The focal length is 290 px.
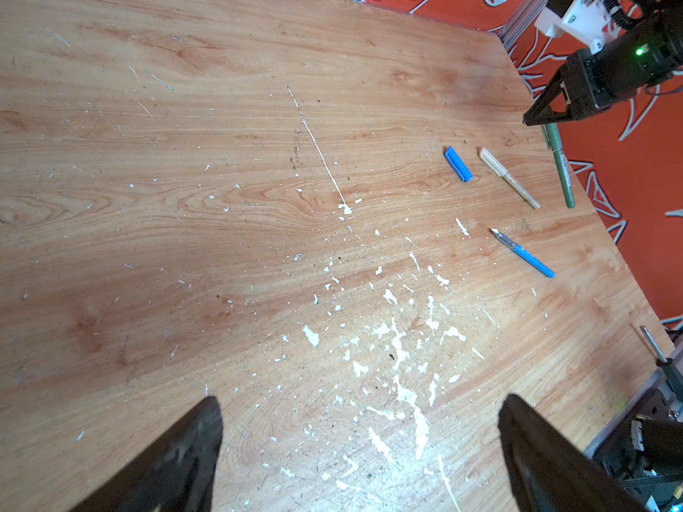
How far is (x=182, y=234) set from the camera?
270 millimetres

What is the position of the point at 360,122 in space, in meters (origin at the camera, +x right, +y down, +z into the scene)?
(0.027, -0.175, 0.394)

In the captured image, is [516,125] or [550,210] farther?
[516,125]

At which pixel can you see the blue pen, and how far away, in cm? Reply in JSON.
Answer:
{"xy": [522, 253], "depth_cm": 41.1}

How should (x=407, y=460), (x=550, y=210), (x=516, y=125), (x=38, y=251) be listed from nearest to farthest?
1. (x=38, y=251)
2. (x=407, y=460)
3. (x=550, y=210)
4. (x=516, y=125)

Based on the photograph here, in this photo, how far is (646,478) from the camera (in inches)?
13.66

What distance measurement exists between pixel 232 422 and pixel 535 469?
0.734 ft

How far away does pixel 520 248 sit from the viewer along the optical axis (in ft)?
1.345

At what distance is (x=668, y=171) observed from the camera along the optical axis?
19.73 inches

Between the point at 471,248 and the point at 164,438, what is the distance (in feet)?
1.278

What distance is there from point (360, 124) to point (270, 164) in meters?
0.147

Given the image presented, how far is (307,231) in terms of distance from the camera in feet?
1.027

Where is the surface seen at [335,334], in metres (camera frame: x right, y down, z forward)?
(-0.004, 0.071, 0.288)

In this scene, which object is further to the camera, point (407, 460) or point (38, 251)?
point (407, 460)

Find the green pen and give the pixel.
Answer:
(561, 168)

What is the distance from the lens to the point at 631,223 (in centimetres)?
56.5

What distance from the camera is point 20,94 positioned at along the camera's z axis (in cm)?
26.3

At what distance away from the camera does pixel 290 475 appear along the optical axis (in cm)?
23.9

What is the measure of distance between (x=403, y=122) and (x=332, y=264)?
0.252 meters
